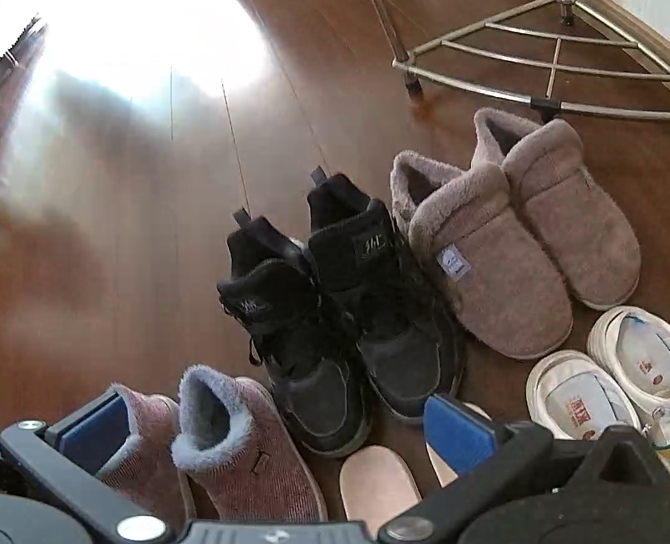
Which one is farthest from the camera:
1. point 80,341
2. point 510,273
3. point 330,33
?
point 330,33

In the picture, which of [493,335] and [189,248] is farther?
[189,248]

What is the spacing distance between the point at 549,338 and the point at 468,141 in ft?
1.071

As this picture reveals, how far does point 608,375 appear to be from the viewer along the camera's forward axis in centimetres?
37.1

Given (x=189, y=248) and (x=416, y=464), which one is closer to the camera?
(x=416, y=464)

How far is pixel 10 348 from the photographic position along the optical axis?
0.811 meters

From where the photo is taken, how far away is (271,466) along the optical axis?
437 millimetres

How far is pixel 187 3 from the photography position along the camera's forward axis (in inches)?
55.37

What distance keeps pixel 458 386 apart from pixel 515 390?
6.3 cm

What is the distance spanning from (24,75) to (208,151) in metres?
2.113

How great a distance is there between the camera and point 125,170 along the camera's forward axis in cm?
94.5

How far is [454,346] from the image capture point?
0.459 meters

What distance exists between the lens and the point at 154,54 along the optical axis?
1252mm

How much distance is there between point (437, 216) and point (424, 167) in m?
0.102

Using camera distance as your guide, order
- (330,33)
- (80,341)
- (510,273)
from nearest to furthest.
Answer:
1. (510,273)
2. (80,341)
3. (330,33)

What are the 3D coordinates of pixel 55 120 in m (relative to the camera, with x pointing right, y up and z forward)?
(-0.964, 0.548, 1.349)

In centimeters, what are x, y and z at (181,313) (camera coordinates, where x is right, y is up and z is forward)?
(-23.2, -6.3, 67.2)

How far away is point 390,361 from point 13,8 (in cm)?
398.7

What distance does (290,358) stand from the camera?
0.474m

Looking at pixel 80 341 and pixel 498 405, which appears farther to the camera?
pixel 80 341

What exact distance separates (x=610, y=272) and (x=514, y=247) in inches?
4.48

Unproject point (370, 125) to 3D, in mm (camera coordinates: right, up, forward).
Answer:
(60, 238, 725)

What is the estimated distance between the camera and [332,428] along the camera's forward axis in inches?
17.56
